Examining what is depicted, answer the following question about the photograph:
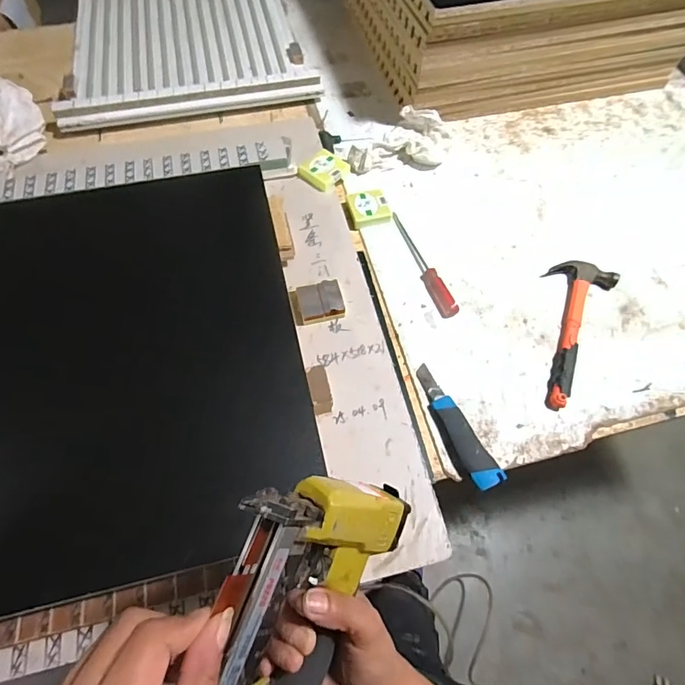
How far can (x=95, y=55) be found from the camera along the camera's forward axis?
934mm

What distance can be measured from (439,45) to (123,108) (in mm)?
590

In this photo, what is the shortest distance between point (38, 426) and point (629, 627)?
1475 millimetres

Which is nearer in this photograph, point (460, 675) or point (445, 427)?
point (445, 427)

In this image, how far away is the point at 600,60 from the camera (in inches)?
32.42

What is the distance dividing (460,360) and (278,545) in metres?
0.432

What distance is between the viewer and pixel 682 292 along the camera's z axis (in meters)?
0.669

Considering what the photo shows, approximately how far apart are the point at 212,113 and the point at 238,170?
0.227 m

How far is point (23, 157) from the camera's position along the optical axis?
775mm

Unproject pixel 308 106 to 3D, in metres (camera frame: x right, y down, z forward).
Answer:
(-0.068, -0.479, 0.878)

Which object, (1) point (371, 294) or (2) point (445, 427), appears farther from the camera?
(1) point (371, 294)

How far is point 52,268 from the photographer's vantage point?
2.007 feet

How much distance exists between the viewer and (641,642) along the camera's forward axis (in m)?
1.150

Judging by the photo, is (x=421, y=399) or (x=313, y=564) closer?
(x=313, y=564)

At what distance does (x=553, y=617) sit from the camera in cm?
116.7

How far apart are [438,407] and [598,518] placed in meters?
1.068

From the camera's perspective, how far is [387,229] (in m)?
0.727

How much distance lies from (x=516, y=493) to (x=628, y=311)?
0.820 meters

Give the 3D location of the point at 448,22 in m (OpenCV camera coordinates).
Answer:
(0.163, -0.492, 0.666)

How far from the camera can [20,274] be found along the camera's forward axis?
23.88 inches

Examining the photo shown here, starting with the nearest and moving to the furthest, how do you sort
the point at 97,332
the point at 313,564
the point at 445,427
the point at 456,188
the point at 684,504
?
the point at 313,564 < the point at 445,427 < the point at 97,332 < the point at 456,188 < the point at 684,504

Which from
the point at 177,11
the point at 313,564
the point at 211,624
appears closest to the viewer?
the point at 211,624

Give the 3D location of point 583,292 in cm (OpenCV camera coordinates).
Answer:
(36.5, -7.5, 65.5)
